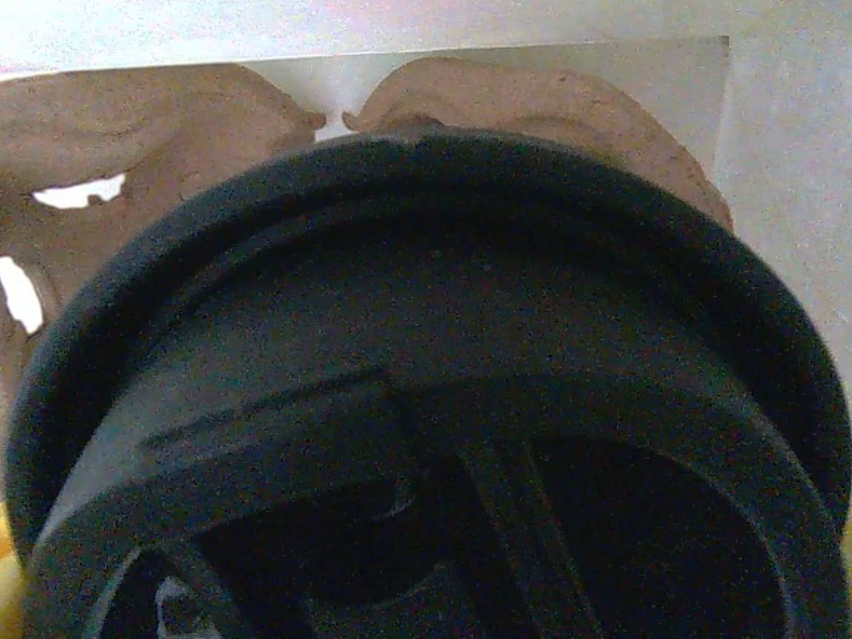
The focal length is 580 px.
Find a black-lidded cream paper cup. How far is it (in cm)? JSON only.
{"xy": [422, 374], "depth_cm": 4.6}
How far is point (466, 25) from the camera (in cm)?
15.0
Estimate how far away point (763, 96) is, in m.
0.150
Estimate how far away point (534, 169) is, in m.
0.063
